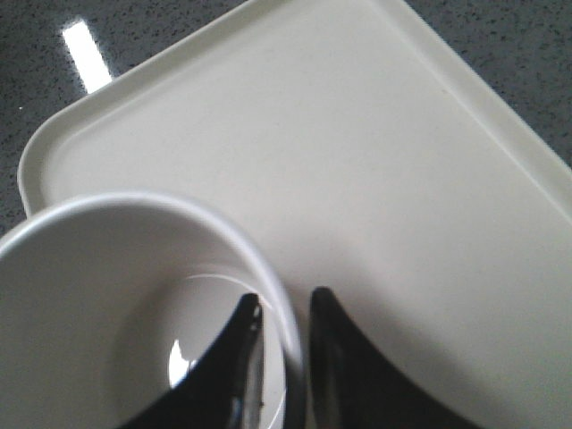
From the viewpoint of this photo, the spot at [468, 378] is 172mm away.
Of the spot at [97, 386] and the spot at [546, 138], the one farther from the camera is the spot at [546, 138].
Measured from the camera, the farther of the spot at [142, 182] and the spot at [466, 258] is the spot at [142, 182].
From where the picture was taken, the spot at [376, 163] is about 212mm away.
The vector from the spot at [376, 163] to the spot at [468, 378] has a length of 100mm.
As far as I can tell, the spot at [202, 363] is 80mm from the camera.
